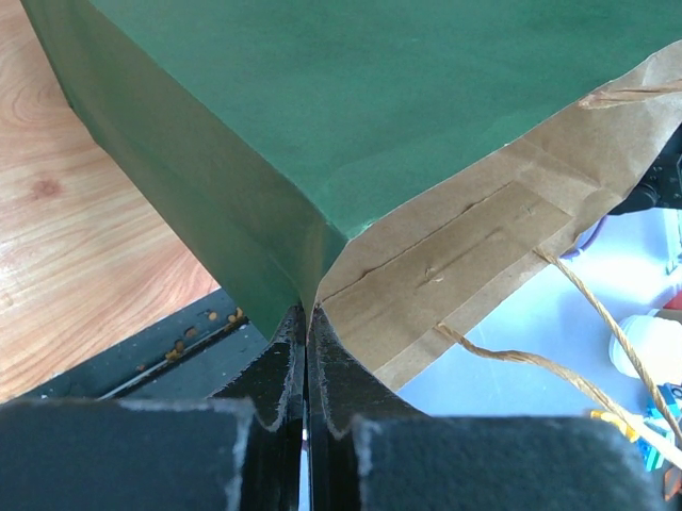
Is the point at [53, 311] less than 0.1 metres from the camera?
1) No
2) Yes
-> 1) No
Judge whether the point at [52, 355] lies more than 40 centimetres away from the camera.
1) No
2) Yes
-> 1) No
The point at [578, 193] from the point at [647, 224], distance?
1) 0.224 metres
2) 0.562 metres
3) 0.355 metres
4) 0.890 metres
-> 2) 0.562 metres
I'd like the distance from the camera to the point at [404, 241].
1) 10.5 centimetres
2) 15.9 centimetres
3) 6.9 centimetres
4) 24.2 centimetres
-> 4) 24.2 centimetres
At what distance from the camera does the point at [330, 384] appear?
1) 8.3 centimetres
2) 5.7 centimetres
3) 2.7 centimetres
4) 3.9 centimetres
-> 1) 8.3 centimetres
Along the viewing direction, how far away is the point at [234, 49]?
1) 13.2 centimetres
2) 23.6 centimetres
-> 1) 13.2 centimetres
